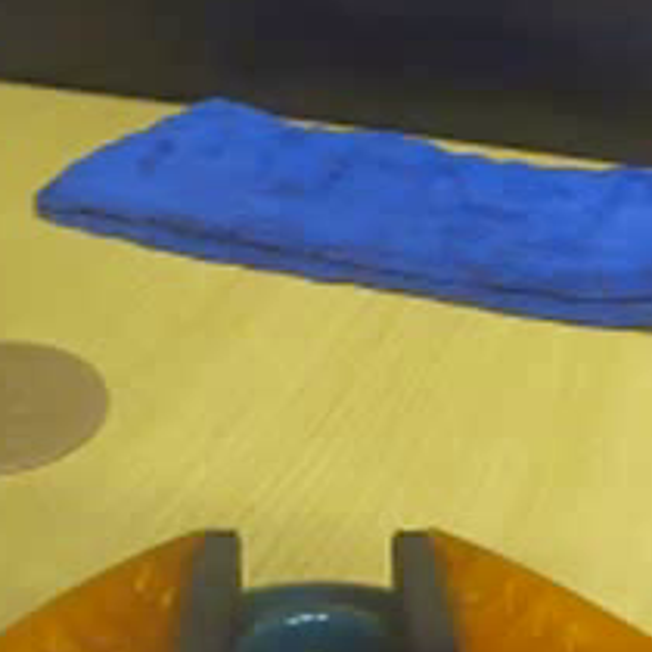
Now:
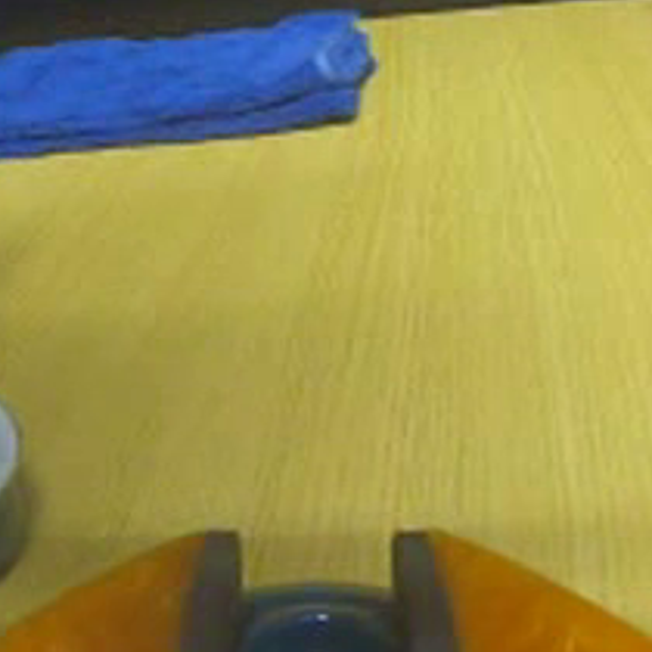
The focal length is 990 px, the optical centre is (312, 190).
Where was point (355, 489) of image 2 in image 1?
out of view
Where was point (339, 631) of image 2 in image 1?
on the gripper
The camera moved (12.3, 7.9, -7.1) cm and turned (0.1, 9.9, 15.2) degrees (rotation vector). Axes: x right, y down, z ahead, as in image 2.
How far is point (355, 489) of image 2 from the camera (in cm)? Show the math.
In image 1: out of view, so can't triangulate
Depth ≈ 28.0 cm
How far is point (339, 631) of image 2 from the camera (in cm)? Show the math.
In image 1: it moves with the camera, so can't triangulate
Depth ≈ 11.7 cm
